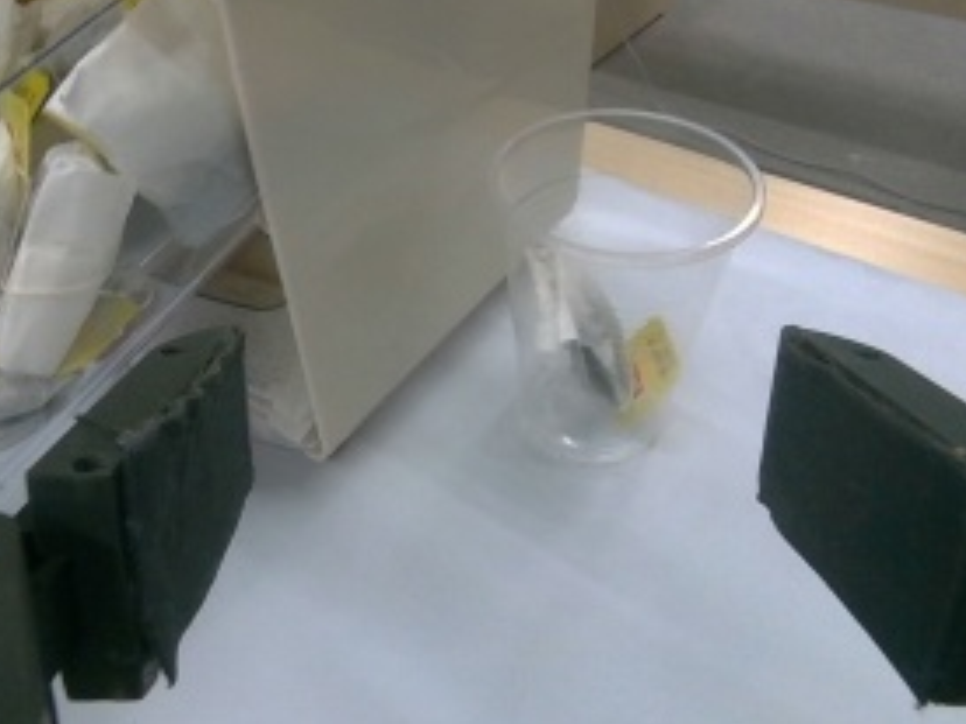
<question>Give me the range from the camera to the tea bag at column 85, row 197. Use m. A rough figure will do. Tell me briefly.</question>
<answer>Close to 0.14 metres.</answer>
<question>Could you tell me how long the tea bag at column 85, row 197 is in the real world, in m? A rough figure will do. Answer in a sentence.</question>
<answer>I make the tea bag at column 85, row 197 about 0.04 metres.</answer>
